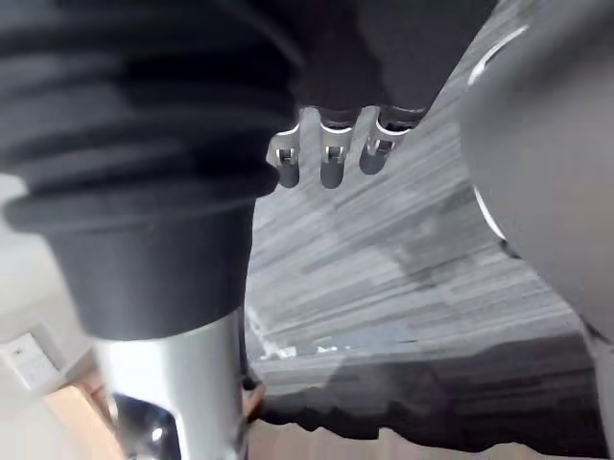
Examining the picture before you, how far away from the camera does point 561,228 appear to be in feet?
0.33

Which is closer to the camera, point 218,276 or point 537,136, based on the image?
point 218,276

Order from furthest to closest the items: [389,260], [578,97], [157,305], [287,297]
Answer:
1. [287,297]
2. [389,260]
3. [578,97]
4. [157,305]

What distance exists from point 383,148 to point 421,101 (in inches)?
2.88

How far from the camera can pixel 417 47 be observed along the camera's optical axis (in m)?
0.08

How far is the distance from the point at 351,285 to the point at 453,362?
0.29m

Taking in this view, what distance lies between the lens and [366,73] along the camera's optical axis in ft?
0.26

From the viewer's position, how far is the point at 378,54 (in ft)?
0.25

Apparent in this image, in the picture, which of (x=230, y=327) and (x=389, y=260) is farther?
(x=389, y=260)

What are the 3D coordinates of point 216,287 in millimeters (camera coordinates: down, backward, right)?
(10, -64, -19)

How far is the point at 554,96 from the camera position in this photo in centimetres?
9.2

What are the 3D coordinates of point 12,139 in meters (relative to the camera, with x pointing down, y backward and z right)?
(-0.016, -0.044, -0.045)

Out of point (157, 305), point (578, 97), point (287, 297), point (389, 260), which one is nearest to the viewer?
point (157, 305)

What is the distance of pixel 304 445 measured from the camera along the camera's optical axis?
2.641 feet

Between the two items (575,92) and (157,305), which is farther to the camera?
(575,92)

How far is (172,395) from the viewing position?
0.06 meters

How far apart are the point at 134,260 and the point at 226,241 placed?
18 millimetres

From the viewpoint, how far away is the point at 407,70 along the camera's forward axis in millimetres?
82

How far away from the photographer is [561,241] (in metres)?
0.10

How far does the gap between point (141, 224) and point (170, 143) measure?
15 millimetres

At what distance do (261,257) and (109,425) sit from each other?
592 millimetres

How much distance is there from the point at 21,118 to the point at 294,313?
2.762 ft

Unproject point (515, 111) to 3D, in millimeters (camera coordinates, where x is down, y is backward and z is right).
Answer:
(-47, -104, 77)
